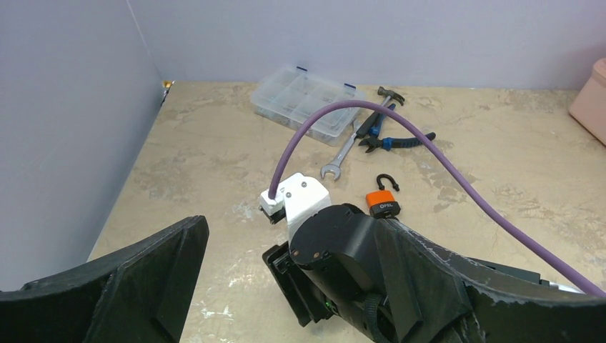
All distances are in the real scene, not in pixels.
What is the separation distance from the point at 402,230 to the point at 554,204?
54.7cm

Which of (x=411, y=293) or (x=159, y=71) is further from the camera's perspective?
(x=159, y=71)

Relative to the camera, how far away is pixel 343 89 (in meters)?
0.631

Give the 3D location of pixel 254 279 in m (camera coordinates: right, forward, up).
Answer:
(-0.076, 0.432, -0.148)

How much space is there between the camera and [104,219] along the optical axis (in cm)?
50.3

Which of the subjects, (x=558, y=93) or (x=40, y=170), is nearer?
(x=40, y=170)

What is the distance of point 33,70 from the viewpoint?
0.387m

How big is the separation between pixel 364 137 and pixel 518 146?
0.986 ft

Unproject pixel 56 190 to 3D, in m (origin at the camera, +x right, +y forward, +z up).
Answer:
(-0.349, 0.422, -0.023)

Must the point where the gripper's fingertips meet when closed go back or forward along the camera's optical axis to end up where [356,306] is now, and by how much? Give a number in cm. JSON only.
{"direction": "forward", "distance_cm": 6.6}

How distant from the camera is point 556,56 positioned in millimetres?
646

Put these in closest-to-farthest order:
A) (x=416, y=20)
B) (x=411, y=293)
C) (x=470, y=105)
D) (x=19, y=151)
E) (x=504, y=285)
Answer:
(x=504, y=285) → (x=411, y=293) → (x=19, y=151) → (x=416, y=20) → (x=470, y=105)

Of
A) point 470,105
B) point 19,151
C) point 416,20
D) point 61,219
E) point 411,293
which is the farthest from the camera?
point 470,105

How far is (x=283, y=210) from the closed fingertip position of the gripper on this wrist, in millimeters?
151

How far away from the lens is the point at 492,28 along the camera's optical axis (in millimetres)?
605

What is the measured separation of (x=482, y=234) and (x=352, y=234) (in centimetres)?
37.2

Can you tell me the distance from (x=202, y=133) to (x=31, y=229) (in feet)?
0.997

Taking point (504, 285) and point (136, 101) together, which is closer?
point (504, 285)

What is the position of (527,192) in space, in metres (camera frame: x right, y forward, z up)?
(0.380, 0.527, -0.032)

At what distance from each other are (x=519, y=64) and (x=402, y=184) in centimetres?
41.1

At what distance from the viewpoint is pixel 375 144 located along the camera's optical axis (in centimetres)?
57.3

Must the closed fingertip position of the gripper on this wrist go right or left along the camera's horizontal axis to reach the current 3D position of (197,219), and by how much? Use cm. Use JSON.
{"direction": "left", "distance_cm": 4.1}

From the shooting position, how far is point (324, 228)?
22.7 centimetres

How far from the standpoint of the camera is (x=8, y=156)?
35.6 cm

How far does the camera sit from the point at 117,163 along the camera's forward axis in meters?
0.548

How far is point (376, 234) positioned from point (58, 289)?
12.2cm

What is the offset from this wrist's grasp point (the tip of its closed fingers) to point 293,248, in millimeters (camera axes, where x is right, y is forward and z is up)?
(-3, 85, -32)
